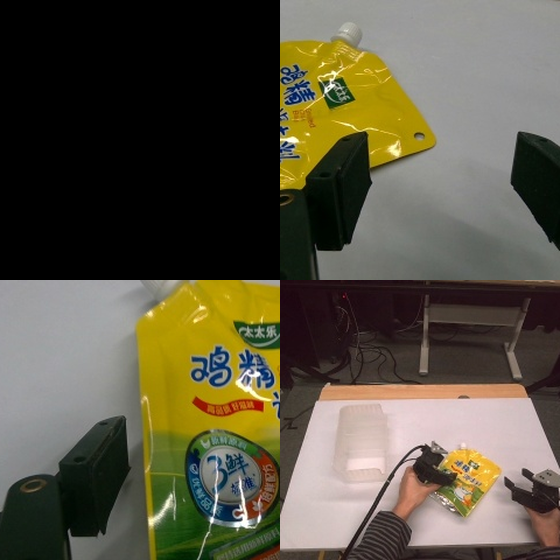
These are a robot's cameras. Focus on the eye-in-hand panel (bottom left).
### The point at column 255, row 306: how much farther than the point at column 255, row 477, in m?
About 0.048 m.

### How far back from the lens is the pouch seen at column 260, row 397, in m?
It's roughly 0.121 m from the lens.

### Does the camera see the point at column 201, row 401 at a greater distance than the point at column 212, row 304?
No

### What's the camera depth reading for the point at column 221, row 403, in m?
That's 0.117 m.

### Compare the depth of the point at column 176, row 428 and the point at column 219, row 349. Which is farther?
I'd go with the point at column 219, row 349.

### Find the real distance, not the image one, between the pouch seen at column 260, row 397 and the point at column 255, row 477. Give it in m.
Looks like 0.045 m.

